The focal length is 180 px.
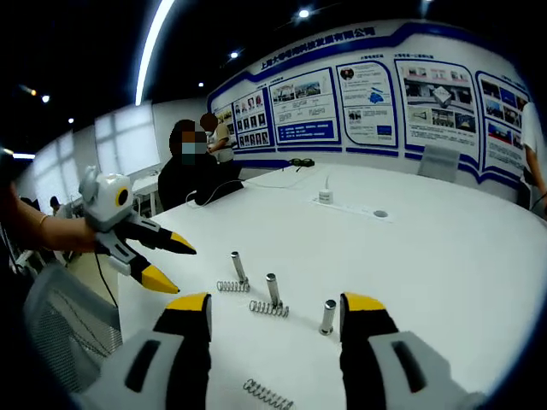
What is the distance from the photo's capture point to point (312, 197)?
58.5 centimetres

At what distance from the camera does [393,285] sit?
8.37 inches

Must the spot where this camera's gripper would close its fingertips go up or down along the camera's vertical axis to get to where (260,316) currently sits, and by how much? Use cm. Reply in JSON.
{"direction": "down", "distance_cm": 7.9}

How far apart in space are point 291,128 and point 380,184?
7.558 feet

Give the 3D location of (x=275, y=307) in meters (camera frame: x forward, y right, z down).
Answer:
(0.221, -0.002, 0.131)

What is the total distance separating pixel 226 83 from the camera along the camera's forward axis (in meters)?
3.248

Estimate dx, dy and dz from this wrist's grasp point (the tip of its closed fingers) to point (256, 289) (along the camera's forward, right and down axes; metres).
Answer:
(0.130, -0.035, 0.059)

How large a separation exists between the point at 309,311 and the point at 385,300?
108mm

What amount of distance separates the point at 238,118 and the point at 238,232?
3657 mm

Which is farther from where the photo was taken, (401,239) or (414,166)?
(414,166)

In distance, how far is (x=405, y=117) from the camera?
1.383 m

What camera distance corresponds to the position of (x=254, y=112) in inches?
118.90

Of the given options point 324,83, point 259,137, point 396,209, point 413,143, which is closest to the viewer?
point 396,209

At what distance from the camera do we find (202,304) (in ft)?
0.278

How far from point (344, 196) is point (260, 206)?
27.9 centimetres

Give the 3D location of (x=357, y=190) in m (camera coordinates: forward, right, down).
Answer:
(0.605, 0.294, -0.076)

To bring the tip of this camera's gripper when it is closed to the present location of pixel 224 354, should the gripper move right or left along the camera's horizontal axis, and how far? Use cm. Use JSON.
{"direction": "left", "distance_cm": 6.6}

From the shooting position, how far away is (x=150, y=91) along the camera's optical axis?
2.924m

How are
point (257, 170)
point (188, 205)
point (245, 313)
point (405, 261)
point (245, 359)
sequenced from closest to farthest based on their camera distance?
point (245, 359) → point (245, 313) → point (405, 261) → point (188, 205) → point (257, 170)

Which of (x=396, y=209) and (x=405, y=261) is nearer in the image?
(x=405, y=261)

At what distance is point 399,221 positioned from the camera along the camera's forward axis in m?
0.371

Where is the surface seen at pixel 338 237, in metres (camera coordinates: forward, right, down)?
(0.360, 0.129, 0.055)

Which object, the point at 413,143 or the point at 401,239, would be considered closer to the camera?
the point at 401,239

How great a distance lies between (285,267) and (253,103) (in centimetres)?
342.0

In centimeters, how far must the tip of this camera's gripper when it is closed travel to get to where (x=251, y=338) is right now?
11.2

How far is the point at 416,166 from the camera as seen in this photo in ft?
4.985

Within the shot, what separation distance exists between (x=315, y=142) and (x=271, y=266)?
8.018 ft
